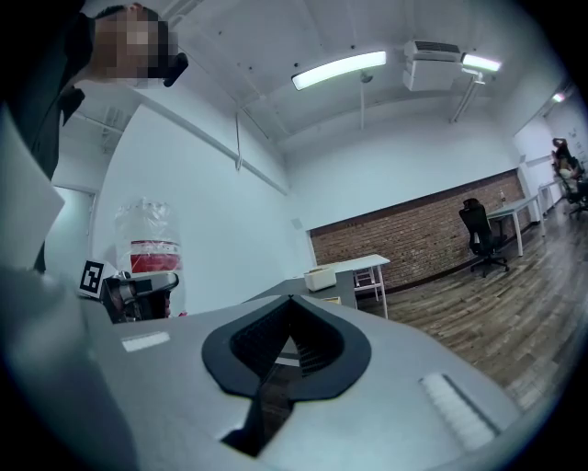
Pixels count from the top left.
From the lens, the surface at (241, 272) is about 1.02 m away.
The surface at (320, 198) is farther from the camera than the surface at (225, 214) by 1.35 m.
Checking the surface at (218, 163) against the surface at (304, 261), the farther from the camera turns out to be the surface at (304, 261).
